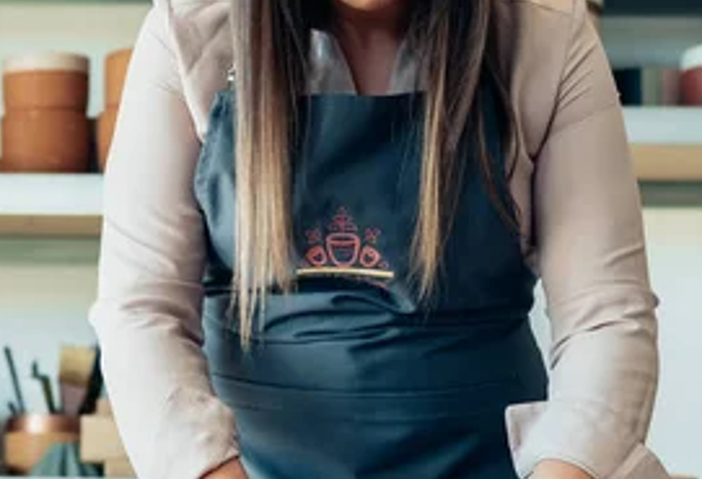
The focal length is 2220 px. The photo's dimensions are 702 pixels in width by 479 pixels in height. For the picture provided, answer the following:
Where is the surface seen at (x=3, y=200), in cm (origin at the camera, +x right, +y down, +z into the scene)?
(-47, -5, 302)

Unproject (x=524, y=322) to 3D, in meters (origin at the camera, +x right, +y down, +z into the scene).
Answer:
(0.14, 0.07, 1.82)

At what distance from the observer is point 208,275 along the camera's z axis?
1.76 metres

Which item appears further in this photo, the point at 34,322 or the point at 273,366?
the point at 34,322

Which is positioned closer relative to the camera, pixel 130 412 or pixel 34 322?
pixel 130 412

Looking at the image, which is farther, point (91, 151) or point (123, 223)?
point (91, 151)

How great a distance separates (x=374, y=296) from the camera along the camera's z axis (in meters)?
1.73

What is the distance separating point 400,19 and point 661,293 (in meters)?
1.66

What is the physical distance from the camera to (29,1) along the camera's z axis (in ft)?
11.3

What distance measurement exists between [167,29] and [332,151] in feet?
0.53

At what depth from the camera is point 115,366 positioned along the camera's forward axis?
1.63 m

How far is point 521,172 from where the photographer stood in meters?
1.74

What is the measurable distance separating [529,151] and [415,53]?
12cm

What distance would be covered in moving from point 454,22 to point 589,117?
130 mm

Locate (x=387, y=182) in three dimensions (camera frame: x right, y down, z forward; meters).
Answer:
(0.03, -0.04, 1.73)

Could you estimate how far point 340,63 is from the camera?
179 cm

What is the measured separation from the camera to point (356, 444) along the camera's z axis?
1.73 m

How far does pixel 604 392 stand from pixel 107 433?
1.51 metres

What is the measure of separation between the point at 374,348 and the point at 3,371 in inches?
67.5

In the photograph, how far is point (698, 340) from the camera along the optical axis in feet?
11.1

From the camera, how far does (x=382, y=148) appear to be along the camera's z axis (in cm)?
173
